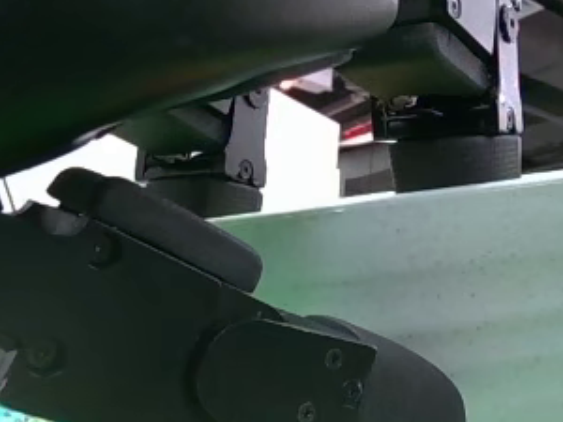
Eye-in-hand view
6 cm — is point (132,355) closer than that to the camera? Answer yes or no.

no

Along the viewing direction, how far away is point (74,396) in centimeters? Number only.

10.3

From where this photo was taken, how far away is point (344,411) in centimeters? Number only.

12.2

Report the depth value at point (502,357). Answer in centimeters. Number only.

15.0

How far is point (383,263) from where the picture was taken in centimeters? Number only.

14.7

